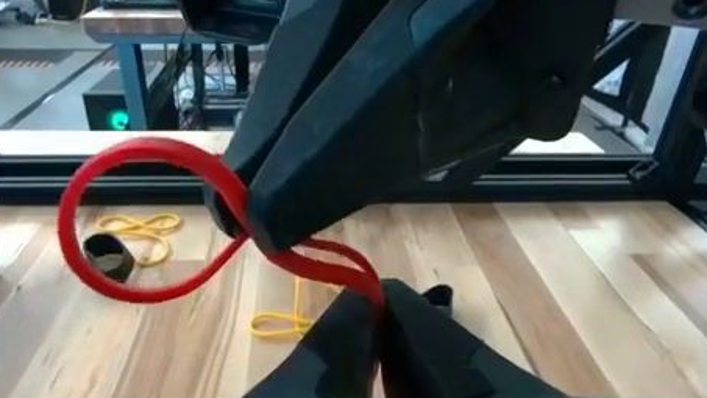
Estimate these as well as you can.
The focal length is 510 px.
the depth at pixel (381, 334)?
8.6 cm
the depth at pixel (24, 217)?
44.1 cm
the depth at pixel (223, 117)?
230.1 cm
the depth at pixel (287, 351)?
31.7 cm
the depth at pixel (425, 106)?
8.9 cm
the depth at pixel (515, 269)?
40.4 cm
